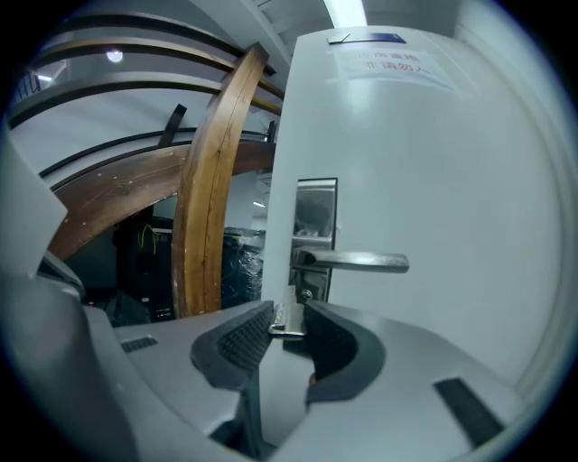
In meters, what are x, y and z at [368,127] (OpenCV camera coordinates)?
(0.138, -0.186, 0.186)

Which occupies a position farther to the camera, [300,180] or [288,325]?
[300,180]

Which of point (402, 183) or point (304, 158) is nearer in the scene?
point (402, 183)

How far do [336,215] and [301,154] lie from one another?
0.134 meters

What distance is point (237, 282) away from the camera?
0.863 meters

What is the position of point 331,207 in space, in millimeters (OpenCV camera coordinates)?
(65, -38, 203)

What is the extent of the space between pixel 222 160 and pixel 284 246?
446mm

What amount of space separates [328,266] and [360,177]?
150mm

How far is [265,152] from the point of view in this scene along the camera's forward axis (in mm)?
890

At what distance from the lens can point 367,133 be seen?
0.615 ft

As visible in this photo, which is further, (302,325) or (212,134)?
(212,134)

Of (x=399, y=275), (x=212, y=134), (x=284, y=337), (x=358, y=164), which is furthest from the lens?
(x=212, y=134)

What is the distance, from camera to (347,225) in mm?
196

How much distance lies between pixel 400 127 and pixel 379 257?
0.234m

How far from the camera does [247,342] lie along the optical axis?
6.8cm

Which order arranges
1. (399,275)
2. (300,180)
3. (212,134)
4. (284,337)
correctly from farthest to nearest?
1. (212,134)
2. (300,180)
3. (399,275)
4. (284,337)

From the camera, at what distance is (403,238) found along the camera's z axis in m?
0.161

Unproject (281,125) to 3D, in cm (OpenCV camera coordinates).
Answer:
(-1.9, -24.0, 26.0)

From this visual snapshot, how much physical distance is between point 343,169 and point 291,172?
0.094 metres

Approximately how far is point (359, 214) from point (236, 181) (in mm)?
2920

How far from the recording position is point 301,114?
0.795 ft

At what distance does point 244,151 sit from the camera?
0.720 metres

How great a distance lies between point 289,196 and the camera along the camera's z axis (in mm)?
239
